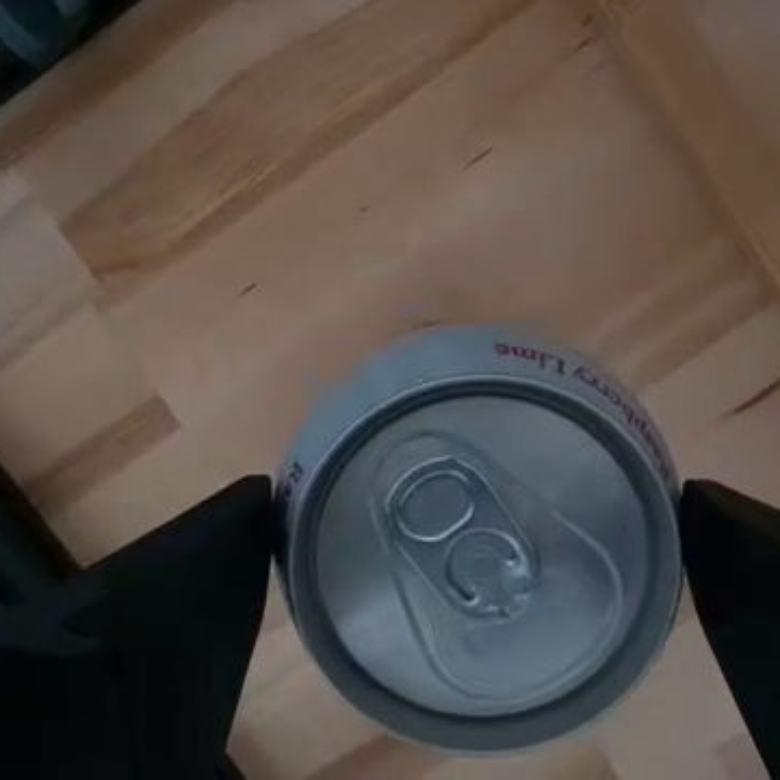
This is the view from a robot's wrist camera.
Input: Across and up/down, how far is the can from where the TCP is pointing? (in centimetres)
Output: Go 0.3 centimetres to the left and 1.1 centimetres up.
